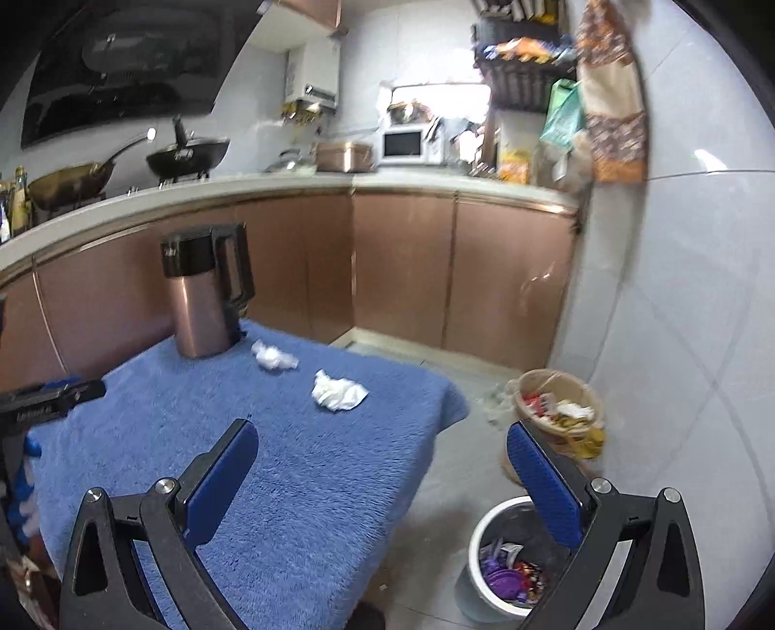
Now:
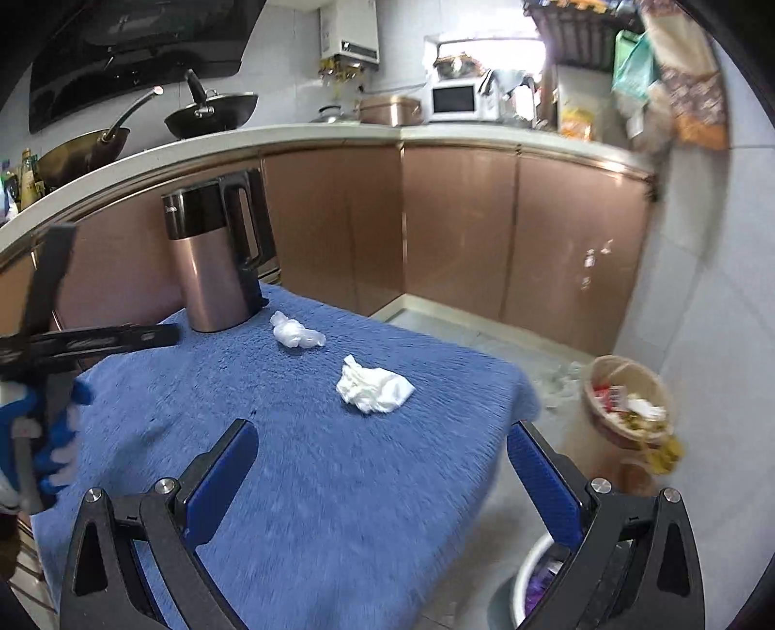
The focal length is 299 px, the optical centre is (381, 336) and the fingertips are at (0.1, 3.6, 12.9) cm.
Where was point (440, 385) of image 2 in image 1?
[387, 389]
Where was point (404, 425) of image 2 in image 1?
[362, 417]
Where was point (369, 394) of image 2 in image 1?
[336, 397]
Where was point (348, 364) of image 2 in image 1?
[319, 376]
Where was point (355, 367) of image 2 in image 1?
[325, 379]
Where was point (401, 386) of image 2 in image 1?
[359, 391]
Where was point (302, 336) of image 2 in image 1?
[281, 359]
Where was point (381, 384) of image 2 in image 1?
[344, 390]
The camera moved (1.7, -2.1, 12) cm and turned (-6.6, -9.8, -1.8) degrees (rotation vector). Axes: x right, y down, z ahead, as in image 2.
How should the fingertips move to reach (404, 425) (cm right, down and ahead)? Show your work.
Match in image 1: (362, 417)
Lens distortion: small
With the camera's turn undone = (362, 417) rotated by (6.6, 9.8, 1.8) degrees = (411, 381)
Disparity in y = 381 - 425 = -44 px
Pixels from centre = 381 - 336 = 45 px
Depth = (focal length * move down - pixels from centre * move ahead) / disparity = (299 * (-2.1) - 45 * 12) / (-44) = (-627.9 - 540) / (-44) = -1167.9 / (-44) = 26.5 cm
Right of the camera ~ 2.1 cm
Down from the camera ~ 8.2 cm
From the fingertips = (right, down, depth) - fingertips = (2.1, 8.2, 26.5) - (0.1, 3.6, 12.9) = (2.0, 4.6, 13.6) cm
Would closing now pinch that exact spot? no
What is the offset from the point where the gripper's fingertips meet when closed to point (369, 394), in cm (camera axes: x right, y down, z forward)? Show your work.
Match in image 1: (336, 397)
Lens distortion: small
With the camera's turn undone = (336, 397) rotated by (6.6, 9.8, 1.8) degrees = (387, 361)
Disparity in y = 361 - 394 = -33 px
Pixels from centre = 361 - 336 = 25 px
Depth = (focal length * move down - pixels from centre * move ahead) / disparity = (299 * (-2.1) - 25 * 12) / (-33) = (-627.9 - 300) / (-33) = -927.9 / (-33) = 28.1 cm
Right of the camera = (x - centre x) * depth / focal length = (369 - 381) * 28.1 / 299 = -1.1 cm
Down from the camera = (y - centre y) * depth / focal length = (394 - 336) * 28.1 / 299 = 5.5 cm
From the fingertips = (right, down, depth) - fingertips = (-1.1, 5.5, 28.1) - (0.1, 3.6, 12.9) = (-1.2, 1.9, 15.2) cm
Would closing now pinch that exact spot? no
